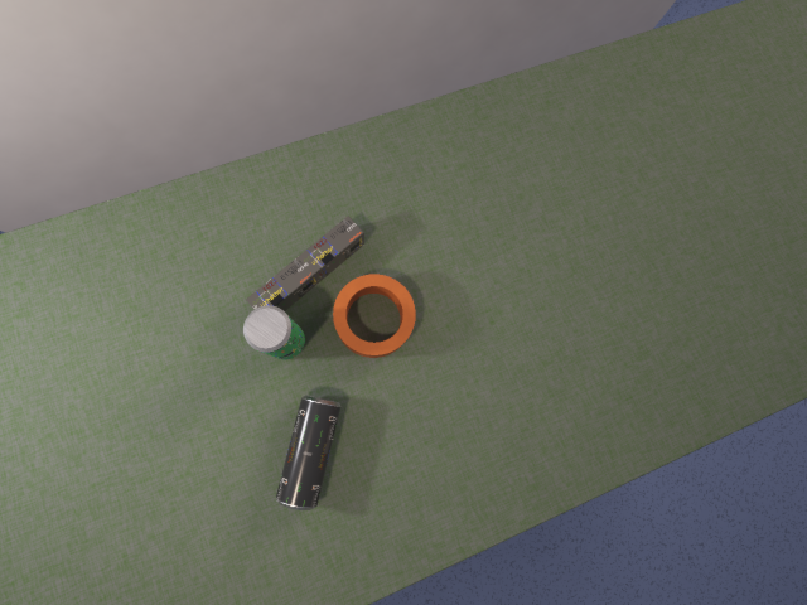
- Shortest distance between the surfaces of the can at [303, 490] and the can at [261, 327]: 55 millimeters
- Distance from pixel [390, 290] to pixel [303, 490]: 274 millimeters
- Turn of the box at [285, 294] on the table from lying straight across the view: 43 deg
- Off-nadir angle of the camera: 12 deg
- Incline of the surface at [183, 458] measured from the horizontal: 0 deg
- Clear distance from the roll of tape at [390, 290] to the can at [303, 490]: 69 millimeters
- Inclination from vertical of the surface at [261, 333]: 90 deg
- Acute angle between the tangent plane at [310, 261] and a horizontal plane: 0 deg
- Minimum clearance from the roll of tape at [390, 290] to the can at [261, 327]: 45 millimeters
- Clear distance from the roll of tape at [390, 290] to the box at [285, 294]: 37 millimeters
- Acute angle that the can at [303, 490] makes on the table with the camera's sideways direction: 78 deg
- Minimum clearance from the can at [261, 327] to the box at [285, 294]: 6 millimeters
